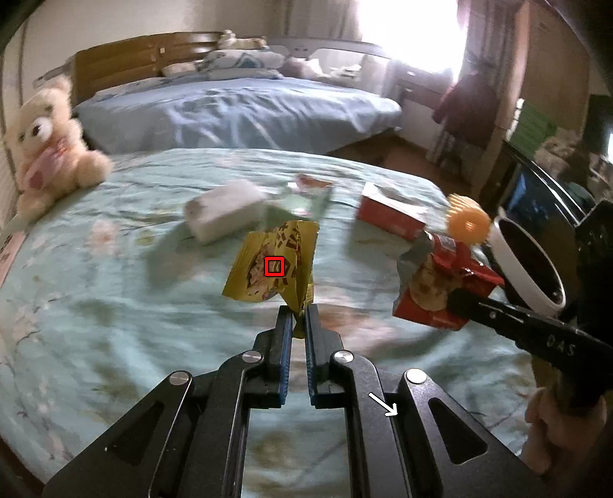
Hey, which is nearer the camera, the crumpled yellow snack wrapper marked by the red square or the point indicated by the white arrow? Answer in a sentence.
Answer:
The point indicated by the white arrow is in front.
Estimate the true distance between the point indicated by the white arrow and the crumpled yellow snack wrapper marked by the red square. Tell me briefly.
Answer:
Looks like 85 millimetres.
